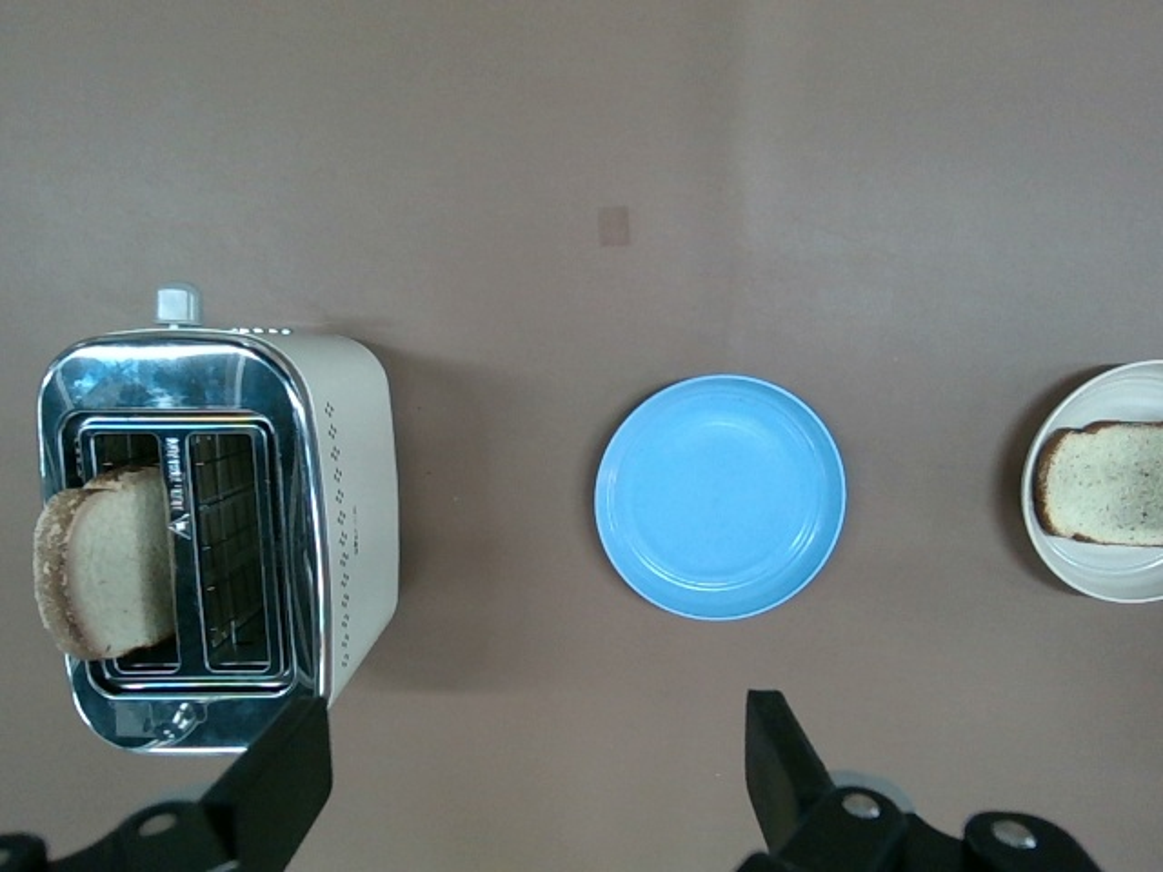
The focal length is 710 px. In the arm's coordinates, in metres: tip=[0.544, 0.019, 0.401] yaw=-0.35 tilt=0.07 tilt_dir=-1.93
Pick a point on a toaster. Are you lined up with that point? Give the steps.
Toaster: pixel (264, 422)
Where the gripper would land: (575, 440)
Gap right in the image: about -0.164 m
Gap up in the image: about 0.042 m
Image right, in the arm's axes = (cos(yaw), sin(yaw)) = (cos(-0.35), sin(-0.35)) = (0.939, -0.343)
Image up, in the arm's axes = (-sin(yaw), cos(yaw)) = (0.343, 0.939)
Move = gap right * image right + gap up * image up = -0.164 * (0.939, -0.343) + 0.042 * (0.343, 0.939) = (-0.140, 0.096) m
Goal = tip + move = (0.544, 0.019) + (-0.140, 0.096) = (0.404, 0.115) m
Distance to move = sqrt((-0.140)^2 + 0.096^2) = 0.170 m
Lined up (within 0.02 m)? 0.170 >= 0.02, so no
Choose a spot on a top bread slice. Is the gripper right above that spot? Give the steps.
Top bread slice: pixel (102, 558)
Where the gripper would land: (575, 440)
Gap right in the image: about -0.247 m
Gap up in the image: about -0.026 m
Image right, in the arm's axes = (cos(yaw), sin(yaw)) = (cos(-0.35), sin(-0.35)) = (0.939, -0.343)
Image up, in the arm's axes = (-sin(yaw), cos(yaw)) = (0.343, 0.939)
Move = gap right * image right + gap up * image up = -0.247 * (0.939, -0.343) + (-0.026) * (0.343, 0.939) = (-0.241, 0.060) m
Goal = tip + move = (0.544, 0.019) + (-0.241, 0.060) = (0.303, 0.079) m
Distance to move = sqrt((-0.241)^2 + 0.060^2) = 0.248 m
Lined up (within 0.02 m)? 0.248 >= 0.02, so no
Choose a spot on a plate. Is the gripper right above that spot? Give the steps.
Plate: pixel (720, 495)
Where the gripper would land: (575, 440)
Gap right in the image: about 0.116 m
Gap up in the image: about -0.046 m
Image right, in the arm's axes = (cos(yaw), sin(yaw)) = (cos(-0.35), sin(-0.35)) = (0.939, -0.343)
Image up, in the arm's axes = (-sin(yaw), cos(yaw)) = (0.343, 0.939)
Move = gap right * image right + gap up * image up = 0.116 * (0.939, -0.343) + (-0.046) * (0.343, 0.939) = (0.093, -0.083) m
Goal = tip + move = (0.544, 0.019) + (0.093, -0.083) = (0.637, -0.064) m
Distance to move = sqrt(0.093^2 + (-0.083)^2) = 0.125 m
Lined up (within 0.02 m)? 0.125 >= 0.02, so no
